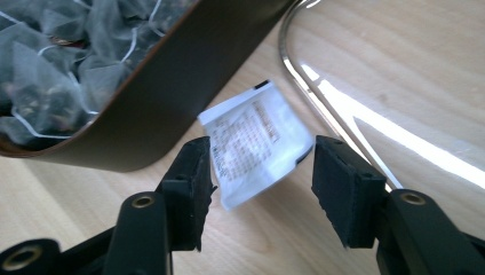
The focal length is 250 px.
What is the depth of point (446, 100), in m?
0.130
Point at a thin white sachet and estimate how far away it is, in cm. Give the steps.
Pixel: (261, 140)
Opposite edges: (231, 99), (273, 184)
Size in the image = √((273 − 231)² + (184 − 99)²) = 95 px
Real size ≈ 5.4 cm
Depth = focal length × real size ÷ size in the image = 250 × 5.4 ÷ 95 = 14.2 cm
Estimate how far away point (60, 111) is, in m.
0.110
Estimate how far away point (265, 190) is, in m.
0.138
